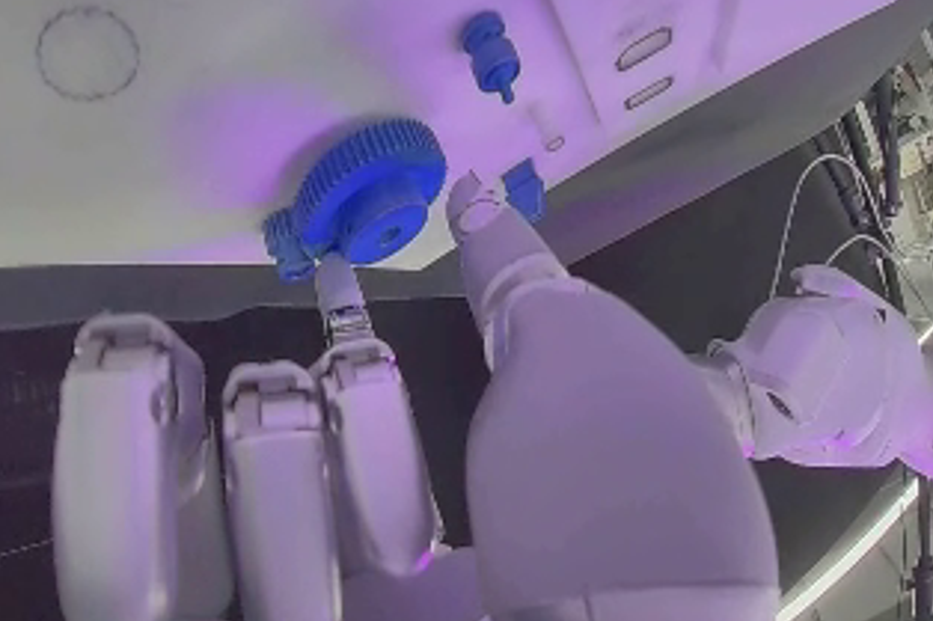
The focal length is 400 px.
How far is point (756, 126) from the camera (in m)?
0.296
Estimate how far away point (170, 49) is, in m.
0.067
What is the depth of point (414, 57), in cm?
10.7
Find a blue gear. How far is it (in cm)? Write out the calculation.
Position in the image: (366, 194)
Opposite edges: (300, 241), (439, 149)
Size in pixels = √((439 − 300)² + (241 − 149)²) = 167 px
Physical size ≈ 5.5 cm
Depth = focal length × physical size / size in pixels = 400 × 5.5 / 167 = 13.2 cm
